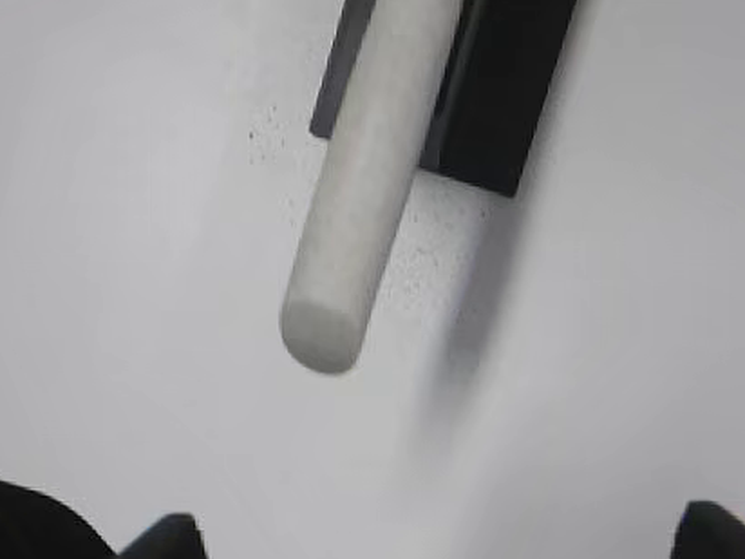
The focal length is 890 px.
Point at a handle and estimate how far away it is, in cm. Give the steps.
Location: (396, 80)
Edges: (325, 161), (408, 186)
Size in the image = √((408 - 325)² + (186 - 161)²) = 87 px
Actual size ≈ 1.8 cm
Distance = focal length × actual size / size in the image = 890 × 1.8 / 87 = 18.4 cm
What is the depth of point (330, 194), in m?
0.185
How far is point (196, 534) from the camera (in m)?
0.110
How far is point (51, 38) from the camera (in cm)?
32.3
